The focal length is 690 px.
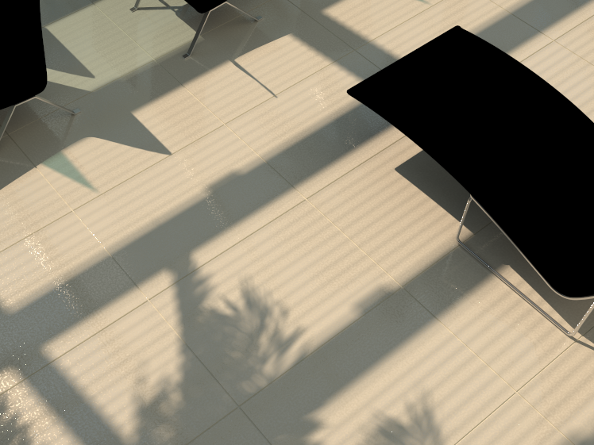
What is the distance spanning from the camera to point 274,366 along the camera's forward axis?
11.5 feet

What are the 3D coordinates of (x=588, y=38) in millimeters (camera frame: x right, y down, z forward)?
(2037, -1269, 5160)

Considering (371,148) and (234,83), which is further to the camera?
(234,83)

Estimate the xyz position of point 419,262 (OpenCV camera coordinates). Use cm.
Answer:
(69, 23, 394)

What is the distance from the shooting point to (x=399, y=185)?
4294 millimetres

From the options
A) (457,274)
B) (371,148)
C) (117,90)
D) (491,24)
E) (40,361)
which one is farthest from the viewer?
(491,24)

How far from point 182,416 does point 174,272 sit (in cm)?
88

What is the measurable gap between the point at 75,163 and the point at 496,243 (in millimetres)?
2600

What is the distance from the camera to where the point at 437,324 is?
3683 millimetres

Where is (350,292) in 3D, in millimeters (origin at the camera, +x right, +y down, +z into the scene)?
(295, 385, 3803)

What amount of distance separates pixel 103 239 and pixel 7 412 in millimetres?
1138

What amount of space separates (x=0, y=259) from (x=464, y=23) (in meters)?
3.58

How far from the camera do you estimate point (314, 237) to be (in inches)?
159

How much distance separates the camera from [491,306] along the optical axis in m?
3.76

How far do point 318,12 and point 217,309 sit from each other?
263 cm

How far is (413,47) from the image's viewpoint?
5.09 meters

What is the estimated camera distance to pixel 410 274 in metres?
3.88

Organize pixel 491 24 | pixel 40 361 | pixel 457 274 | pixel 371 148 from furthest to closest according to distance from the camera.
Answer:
pixel 491 24 → pixel 371 148 → pixel 457 274 → pixel 40 361

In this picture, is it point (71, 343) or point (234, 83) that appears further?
point (234, 83)

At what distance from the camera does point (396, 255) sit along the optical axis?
3963mm

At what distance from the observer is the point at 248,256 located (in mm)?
3951

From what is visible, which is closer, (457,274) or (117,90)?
(457,274)

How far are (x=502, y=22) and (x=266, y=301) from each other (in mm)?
2889
